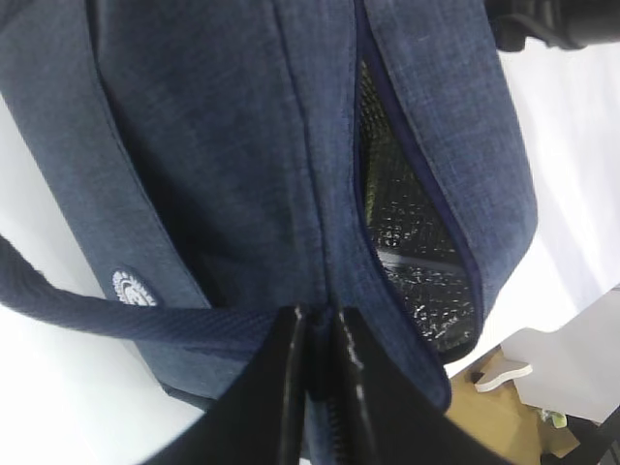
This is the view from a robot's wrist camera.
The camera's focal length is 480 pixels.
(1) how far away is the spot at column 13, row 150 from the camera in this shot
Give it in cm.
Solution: roughly 24.6 cm
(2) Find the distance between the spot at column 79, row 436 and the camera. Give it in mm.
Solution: roughly 254 mm
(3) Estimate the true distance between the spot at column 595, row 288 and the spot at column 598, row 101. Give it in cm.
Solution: roughly 20.5 cm
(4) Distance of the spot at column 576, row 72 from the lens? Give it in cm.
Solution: roughly 50.9 cm
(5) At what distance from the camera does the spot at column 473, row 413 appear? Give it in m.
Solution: roughly 1.090 m
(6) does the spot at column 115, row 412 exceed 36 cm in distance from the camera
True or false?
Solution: false
